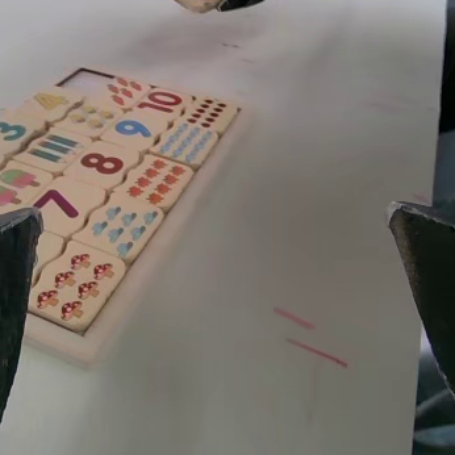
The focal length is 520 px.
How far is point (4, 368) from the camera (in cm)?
8.3
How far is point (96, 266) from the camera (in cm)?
20.2
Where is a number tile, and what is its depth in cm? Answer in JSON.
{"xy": [76, 284], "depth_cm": 19.4}
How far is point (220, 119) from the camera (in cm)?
30.2
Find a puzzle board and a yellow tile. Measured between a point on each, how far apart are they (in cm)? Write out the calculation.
Puzzle board: at (117, 155), depth ≈ 26.3 cm
Yellow tile: at (158, 182), depth ≈ 24.9 cm
Difference across the image ≈ 2.5 cm
Depth difference = 26.3 − 24.9 = 1.4 cm
Distance = √(difference across the image² + depth difference²) = √(2.5² + 1.4²) = 2.9 cm
